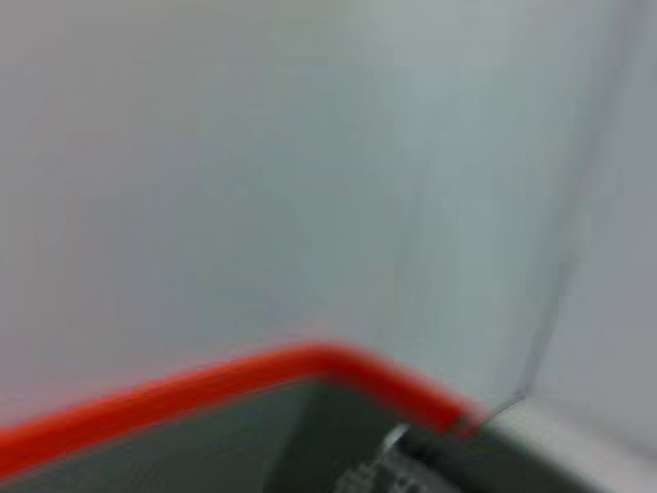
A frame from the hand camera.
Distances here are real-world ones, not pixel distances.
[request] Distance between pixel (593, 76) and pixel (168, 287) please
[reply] Approximately 55.5 centimetres.
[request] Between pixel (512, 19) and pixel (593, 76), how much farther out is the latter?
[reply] Approximately 16.8 centimetres.
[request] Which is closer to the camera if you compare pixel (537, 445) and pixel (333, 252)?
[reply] Pixel (333, 252).
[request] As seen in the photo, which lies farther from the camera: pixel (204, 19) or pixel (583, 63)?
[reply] Pixel (583, 63).
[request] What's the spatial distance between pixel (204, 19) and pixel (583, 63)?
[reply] Approximately 48.8 centimetres.
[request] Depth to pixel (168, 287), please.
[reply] Approximately 38.0 centimetres.
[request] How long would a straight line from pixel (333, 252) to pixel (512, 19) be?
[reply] Approximately 25.7 centimetres.
